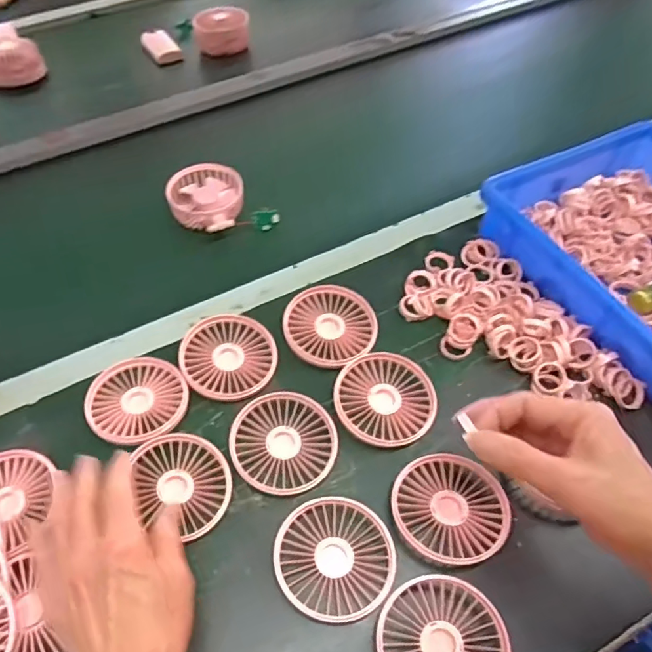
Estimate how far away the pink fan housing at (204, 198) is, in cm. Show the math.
Endpoints: (164, 196), (244, 196)
True span ≈ 9.5 cm
Span in pixels = 244 - 164 = 80 px
Focal length ≈ 520 px
Depth = focal length * true span / span in pixels = 520 * 9.5 / 80 = 61.8 cm
